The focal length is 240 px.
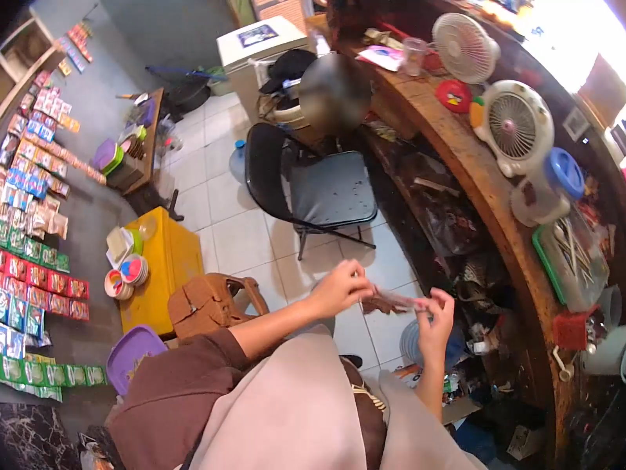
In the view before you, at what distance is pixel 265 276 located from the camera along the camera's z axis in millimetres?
1509

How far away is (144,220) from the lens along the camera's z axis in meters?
1.206

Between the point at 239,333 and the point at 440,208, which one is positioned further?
the point at 440,208

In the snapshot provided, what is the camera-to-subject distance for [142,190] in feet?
5.399

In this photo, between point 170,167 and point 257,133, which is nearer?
point 257,133

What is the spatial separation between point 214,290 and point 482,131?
1.176 metres

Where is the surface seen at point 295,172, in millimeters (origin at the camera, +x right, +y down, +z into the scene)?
(-94, -332, 1245)

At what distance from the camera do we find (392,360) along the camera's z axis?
1.242 metres

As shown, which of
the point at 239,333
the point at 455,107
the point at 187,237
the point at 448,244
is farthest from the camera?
the point at 187,237

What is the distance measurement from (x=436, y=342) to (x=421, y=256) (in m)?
1.097

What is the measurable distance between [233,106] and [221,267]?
1.632 metres

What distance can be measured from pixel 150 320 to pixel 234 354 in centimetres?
98.9

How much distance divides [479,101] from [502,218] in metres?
0.376

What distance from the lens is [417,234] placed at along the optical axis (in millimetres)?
1377

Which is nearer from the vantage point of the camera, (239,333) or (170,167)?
(239,333)

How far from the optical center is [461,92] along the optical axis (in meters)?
0.604

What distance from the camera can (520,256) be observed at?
46.6 cm

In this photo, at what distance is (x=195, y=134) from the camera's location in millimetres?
2048

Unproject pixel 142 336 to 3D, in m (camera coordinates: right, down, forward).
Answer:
(-0.673, 0.391, 0.707)

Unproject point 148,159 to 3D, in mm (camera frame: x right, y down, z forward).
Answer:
(-1230, -575, 1428)

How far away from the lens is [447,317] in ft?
1.181

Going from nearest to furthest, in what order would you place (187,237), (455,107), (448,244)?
(455,107)
(448,244)
(187,237)

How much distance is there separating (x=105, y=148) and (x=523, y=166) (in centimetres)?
217.3
